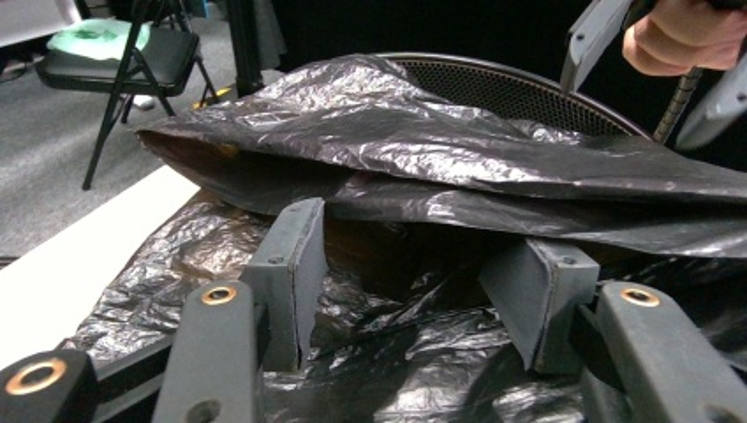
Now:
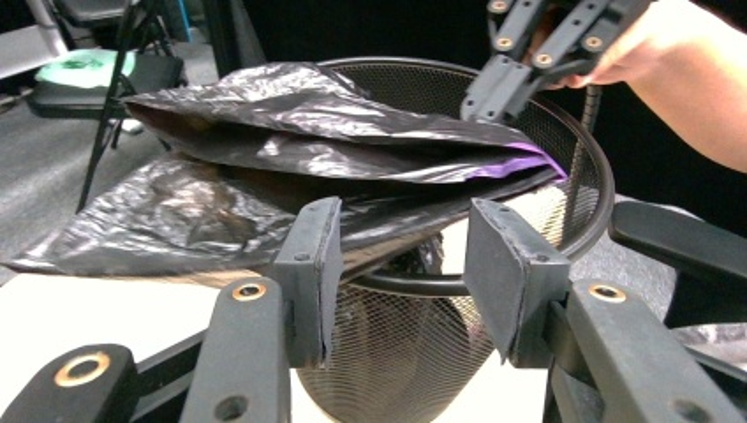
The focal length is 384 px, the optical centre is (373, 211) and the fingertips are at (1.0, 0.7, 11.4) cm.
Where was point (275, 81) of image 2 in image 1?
[325, 88]
